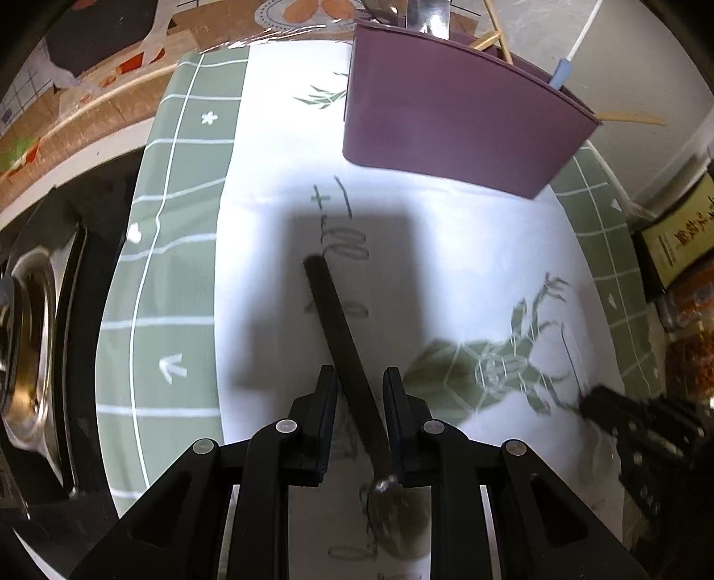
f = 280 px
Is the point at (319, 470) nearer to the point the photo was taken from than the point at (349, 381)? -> yes
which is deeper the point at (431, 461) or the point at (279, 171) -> the point at (279, 171)
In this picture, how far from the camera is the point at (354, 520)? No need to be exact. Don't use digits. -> ten centimetres
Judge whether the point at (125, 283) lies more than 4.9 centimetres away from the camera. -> yes
